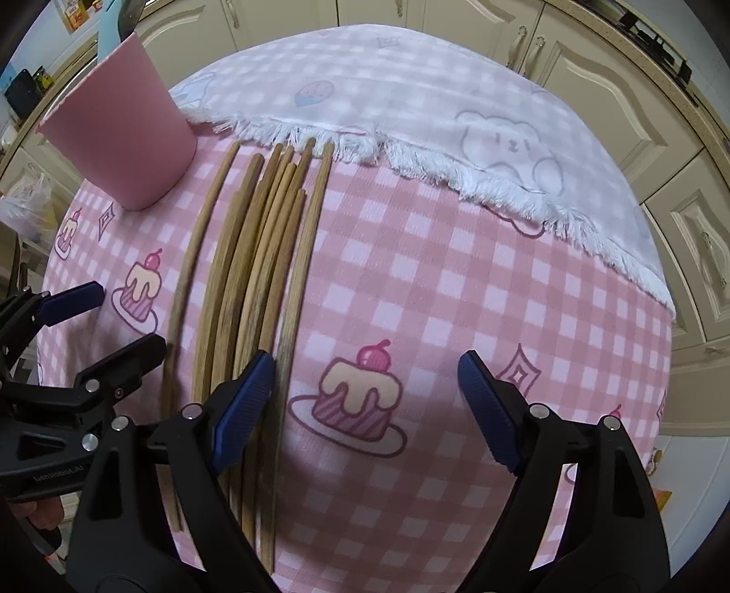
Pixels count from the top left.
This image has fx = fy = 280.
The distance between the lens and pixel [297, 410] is 115 millimetres.
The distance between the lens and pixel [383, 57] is 187 millimetres.
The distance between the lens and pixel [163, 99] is 112 millimetres.
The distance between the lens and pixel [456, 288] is 131 millimetres.
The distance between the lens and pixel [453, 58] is 189 millimetres.
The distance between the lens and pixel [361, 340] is 124 millimetres.
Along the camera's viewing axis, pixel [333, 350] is 123 millimetres out.
